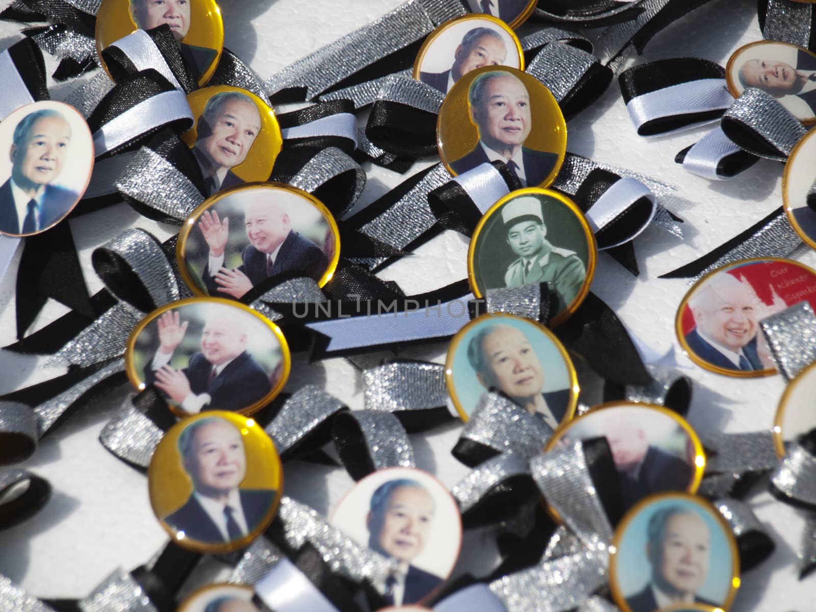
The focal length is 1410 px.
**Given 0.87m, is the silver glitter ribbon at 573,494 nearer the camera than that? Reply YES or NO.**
YES

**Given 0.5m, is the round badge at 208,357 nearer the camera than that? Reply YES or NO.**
YES

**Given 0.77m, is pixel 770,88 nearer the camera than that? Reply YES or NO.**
YES

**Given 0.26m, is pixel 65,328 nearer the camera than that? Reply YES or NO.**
NO

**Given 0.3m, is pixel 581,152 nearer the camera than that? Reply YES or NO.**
NO

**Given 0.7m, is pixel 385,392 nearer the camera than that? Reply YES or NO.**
YES

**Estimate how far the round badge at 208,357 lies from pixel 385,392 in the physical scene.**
Looks like 0.050m.

